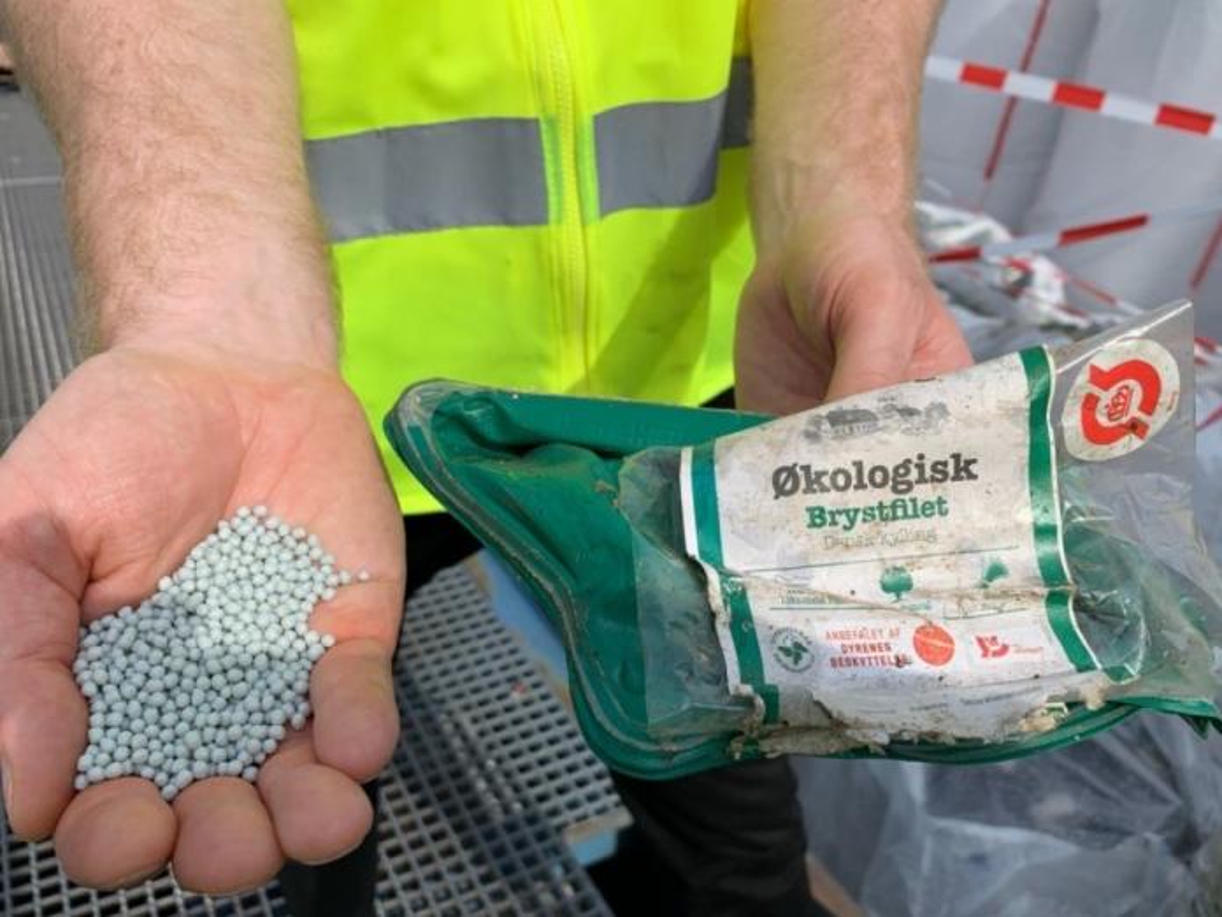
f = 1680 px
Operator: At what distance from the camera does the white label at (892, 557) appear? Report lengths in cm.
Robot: 59.2 centimetres
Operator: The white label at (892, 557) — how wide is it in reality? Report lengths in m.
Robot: 0.125 metres
